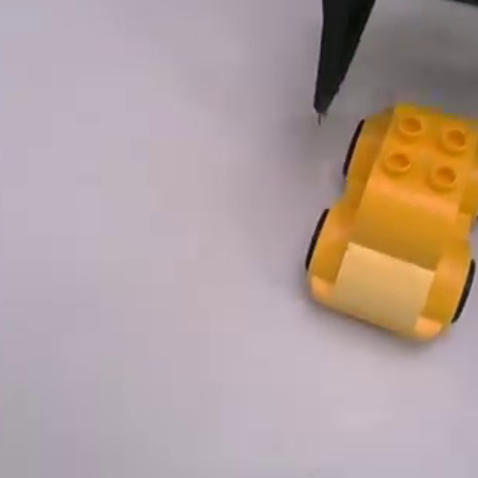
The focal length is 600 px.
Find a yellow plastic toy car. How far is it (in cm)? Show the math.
Pixel: (388, 261)
Edges: (373, 323), (435, 112)
Apparent size = sqrt((435 - 373)^2 + (323 - 112)^2) = 220 px
Physical size ≈ 8.0 cm
Distance from the camera = focal length * physical size / apparent size = 600 * 8.0 / 220 = 21.8 cm
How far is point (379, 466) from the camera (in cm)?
20.9
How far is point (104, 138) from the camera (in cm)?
28.7
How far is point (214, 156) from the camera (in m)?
0.280
